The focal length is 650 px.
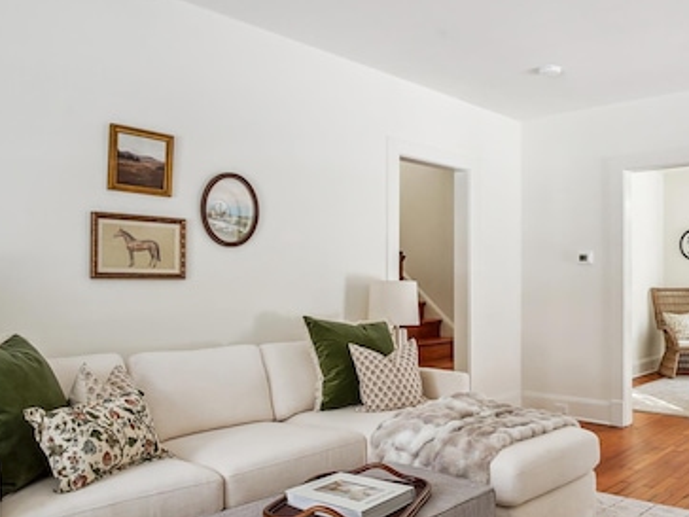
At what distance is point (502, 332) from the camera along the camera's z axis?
545cm

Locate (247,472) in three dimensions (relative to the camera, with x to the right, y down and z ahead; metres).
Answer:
(-0.36, 0.82, 2.54)

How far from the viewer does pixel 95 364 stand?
2.93 meters

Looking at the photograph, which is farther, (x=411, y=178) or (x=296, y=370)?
(x=411, y=178)

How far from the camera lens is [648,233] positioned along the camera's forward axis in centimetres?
777

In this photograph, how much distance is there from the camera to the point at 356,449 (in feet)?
9.65

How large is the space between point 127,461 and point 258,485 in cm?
48

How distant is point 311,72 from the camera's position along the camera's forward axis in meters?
4.14

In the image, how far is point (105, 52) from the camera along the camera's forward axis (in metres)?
3.29

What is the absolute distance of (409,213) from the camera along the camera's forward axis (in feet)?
24.2

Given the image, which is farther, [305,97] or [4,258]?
[305,97]

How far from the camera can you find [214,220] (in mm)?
3654

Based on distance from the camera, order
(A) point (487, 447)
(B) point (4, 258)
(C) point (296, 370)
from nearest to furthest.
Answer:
(A) point (487, 447) → (B) point (4, 258) → (C) point (296, 370)

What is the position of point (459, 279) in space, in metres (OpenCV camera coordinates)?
(0.94, 0.17, 5.23)

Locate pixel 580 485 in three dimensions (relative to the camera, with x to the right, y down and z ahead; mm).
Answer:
(1041, 1006, 2714)

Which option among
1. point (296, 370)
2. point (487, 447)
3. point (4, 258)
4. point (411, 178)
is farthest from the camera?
point (411, 178)

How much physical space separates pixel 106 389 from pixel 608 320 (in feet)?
12.6

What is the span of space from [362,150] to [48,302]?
2.15m

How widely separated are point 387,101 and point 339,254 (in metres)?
1.17

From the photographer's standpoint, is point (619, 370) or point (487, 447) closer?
point (487, 447)

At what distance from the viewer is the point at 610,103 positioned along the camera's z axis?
5029 millimetres

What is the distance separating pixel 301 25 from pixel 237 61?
41cm

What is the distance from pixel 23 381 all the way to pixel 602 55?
3578mm
